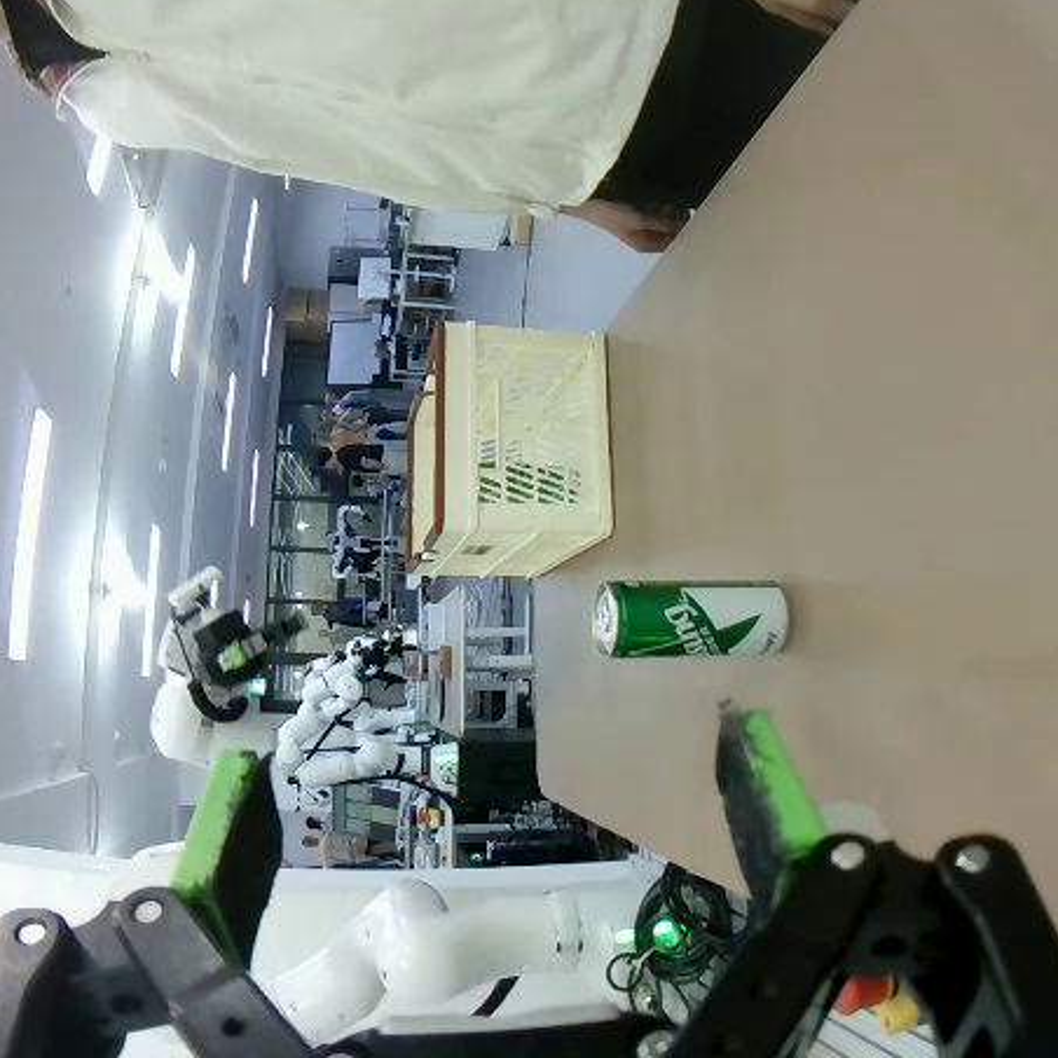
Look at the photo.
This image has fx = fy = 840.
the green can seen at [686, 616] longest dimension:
14.3cm
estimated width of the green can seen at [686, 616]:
5.0cm
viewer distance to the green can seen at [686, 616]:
55.6cm
